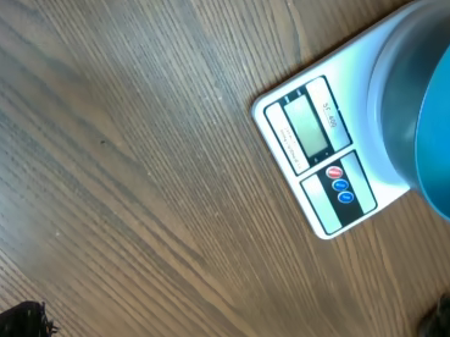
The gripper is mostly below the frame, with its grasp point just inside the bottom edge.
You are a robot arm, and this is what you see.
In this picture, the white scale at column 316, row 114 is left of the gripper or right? right
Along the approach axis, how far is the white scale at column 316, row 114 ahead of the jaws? 9 inches
